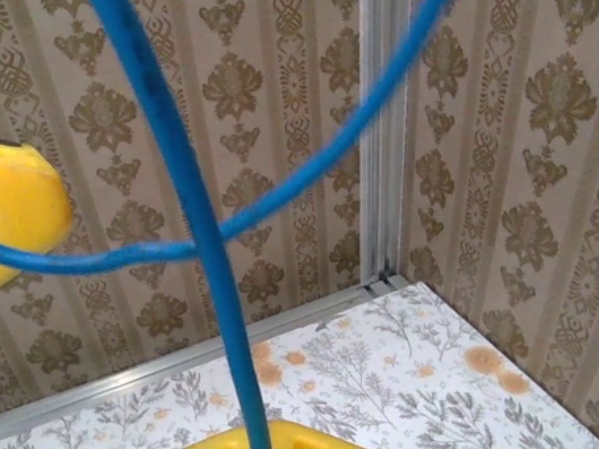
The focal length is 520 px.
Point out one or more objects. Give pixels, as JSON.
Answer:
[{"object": "blue cable", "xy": [159, 136]}]

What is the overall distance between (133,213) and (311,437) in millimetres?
537

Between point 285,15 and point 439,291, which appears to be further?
point 439,291

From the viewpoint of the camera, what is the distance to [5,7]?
43.6 cm

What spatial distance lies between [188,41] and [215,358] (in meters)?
0.367

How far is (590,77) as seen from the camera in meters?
0.414

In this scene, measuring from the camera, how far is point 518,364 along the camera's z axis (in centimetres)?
58.3

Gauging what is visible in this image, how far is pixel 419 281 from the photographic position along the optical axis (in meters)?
0.725

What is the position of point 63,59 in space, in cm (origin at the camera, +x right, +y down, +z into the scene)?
(-22.3, -15.6, 47.5)

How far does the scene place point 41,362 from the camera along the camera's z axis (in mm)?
616

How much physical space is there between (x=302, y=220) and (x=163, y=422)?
307 mm

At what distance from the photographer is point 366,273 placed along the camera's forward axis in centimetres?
77.3

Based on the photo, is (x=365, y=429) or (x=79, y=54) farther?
(x=365, y=429)

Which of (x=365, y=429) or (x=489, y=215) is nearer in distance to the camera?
(x=365, y=429)

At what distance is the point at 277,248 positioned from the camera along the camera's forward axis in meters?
0.696

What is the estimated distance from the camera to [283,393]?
56.7 centimetres

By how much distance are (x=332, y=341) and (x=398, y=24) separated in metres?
0.369

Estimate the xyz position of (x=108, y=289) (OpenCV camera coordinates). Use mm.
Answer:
(-234, 79, 609)
